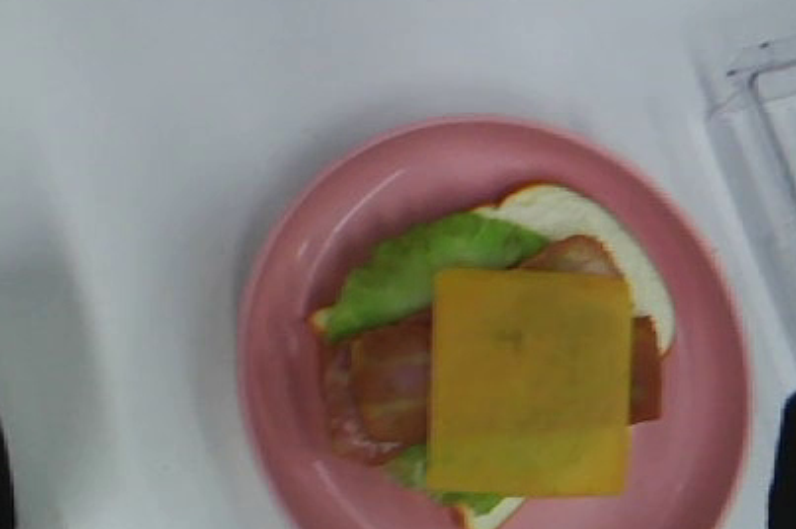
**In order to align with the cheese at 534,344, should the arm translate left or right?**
right

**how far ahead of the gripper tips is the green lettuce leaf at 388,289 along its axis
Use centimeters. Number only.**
24.7

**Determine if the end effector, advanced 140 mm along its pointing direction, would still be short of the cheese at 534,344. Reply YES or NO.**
YES

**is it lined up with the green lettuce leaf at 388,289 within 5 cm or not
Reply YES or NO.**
NO

